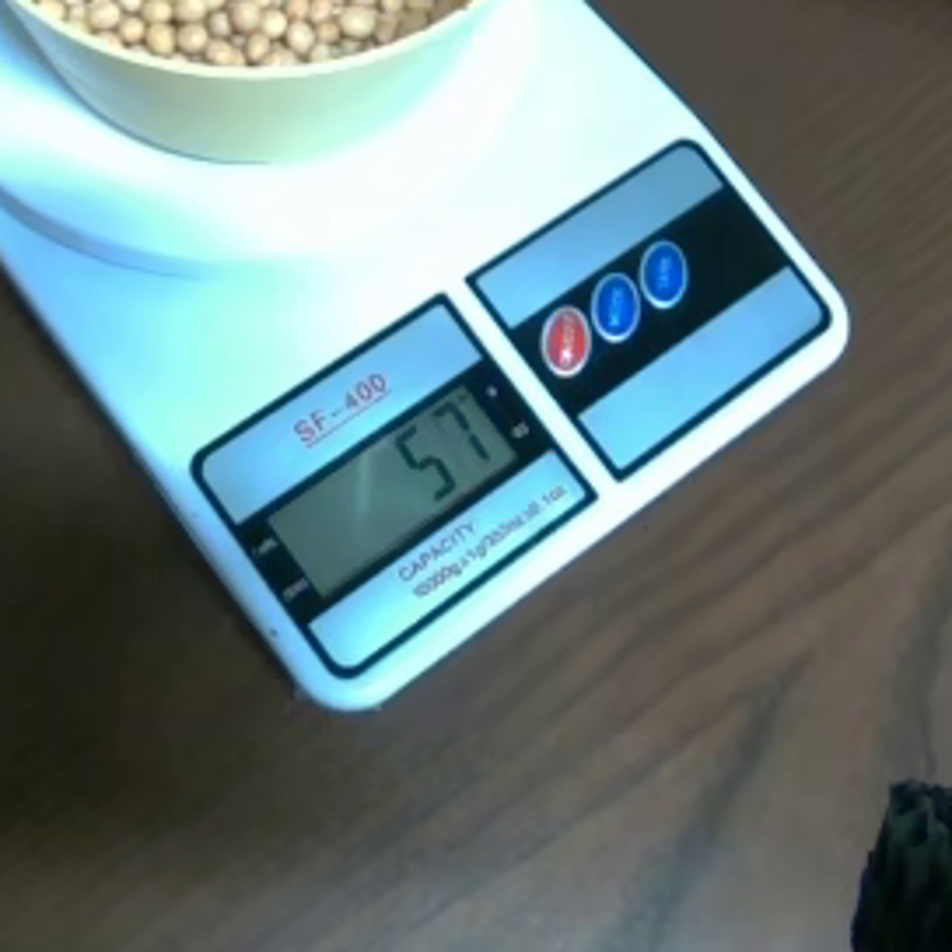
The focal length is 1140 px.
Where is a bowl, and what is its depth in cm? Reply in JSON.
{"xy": [211, 113], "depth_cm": 20.6}
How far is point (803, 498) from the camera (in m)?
0.258
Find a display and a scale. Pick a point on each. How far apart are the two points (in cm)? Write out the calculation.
Display: pixel (428, 463), depth ≈ 23.8 cm
Scale: pixel (421, 341), depth ≈ 24.5 cm
Offset across the image ≈ 2.6 cm
Depth offset = 24.5 - 23.8 = 0.7 cm
Distance = √(offset across the image² + depth offset²) = √(2.6² + 0.7²) = 2.7 cm
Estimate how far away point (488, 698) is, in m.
0.240
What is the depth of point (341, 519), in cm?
23.3
